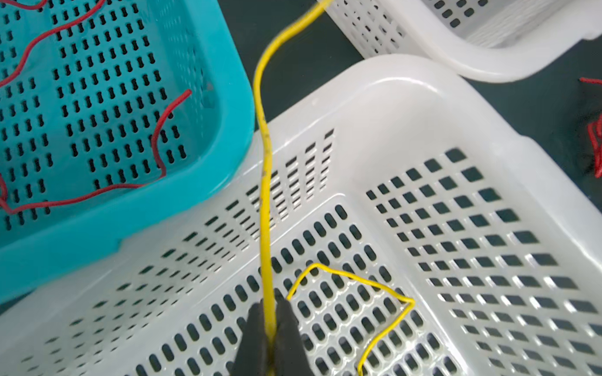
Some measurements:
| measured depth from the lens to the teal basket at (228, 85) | 10.6 cm |
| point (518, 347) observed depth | 17.6 cm |
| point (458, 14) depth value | 24.4 cm |
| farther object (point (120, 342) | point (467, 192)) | point (120, 342) |
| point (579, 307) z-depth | 13.9 cm |
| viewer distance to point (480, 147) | 12.6 cm |
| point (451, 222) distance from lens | 16.9 cm |
